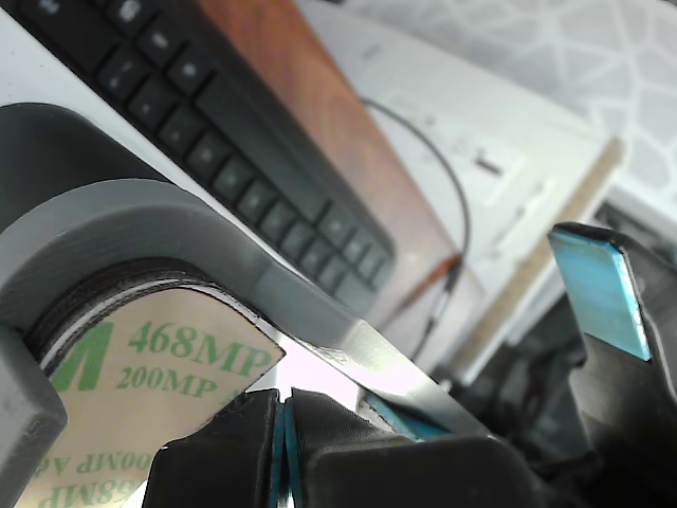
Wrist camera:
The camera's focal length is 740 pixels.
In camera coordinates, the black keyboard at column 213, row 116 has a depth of 49.6 centimeters.
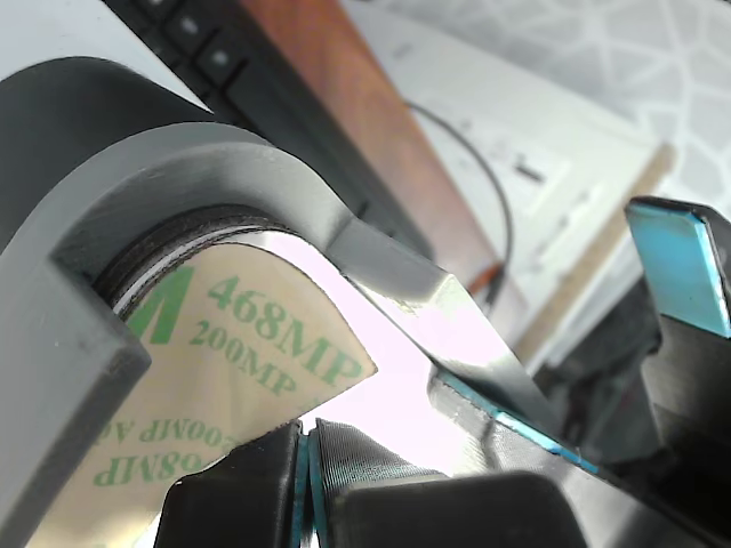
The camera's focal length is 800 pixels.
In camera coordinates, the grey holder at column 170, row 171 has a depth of 9.9 centimeters.
